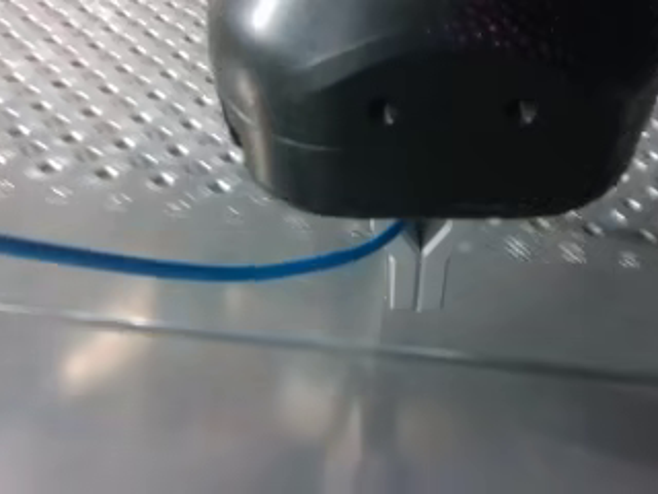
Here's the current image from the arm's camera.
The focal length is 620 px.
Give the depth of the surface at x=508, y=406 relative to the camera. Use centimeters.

16.6 centimeters

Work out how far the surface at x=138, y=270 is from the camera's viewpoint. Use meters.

0.189 meters

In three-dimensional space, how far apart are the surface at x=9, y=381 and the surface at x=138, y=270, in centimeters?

4.5 centimeters

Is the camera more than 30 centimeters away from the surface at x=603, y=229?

No

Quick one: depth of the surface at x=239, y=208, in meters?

0.222 meters

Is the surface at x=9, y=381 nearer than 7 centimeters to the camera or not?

No

